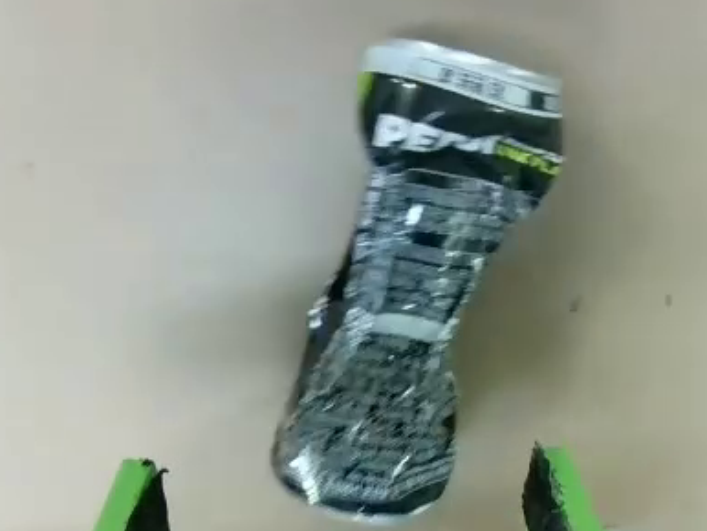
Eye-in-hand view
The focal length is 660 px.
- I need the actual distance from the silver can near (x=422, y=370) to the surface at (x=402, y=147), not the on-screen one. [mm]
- 61 mm
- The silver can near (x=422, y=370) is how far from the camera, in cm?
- 17.8 cm
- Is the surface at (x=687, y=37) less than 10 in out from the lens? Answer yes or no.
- yes
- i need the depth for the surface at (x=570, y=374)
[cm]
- 22.2 cm
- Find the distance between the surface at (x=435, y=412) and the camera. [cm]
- 18.0 cm
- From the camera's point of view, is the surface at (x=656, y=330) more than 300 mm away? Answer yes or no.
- no
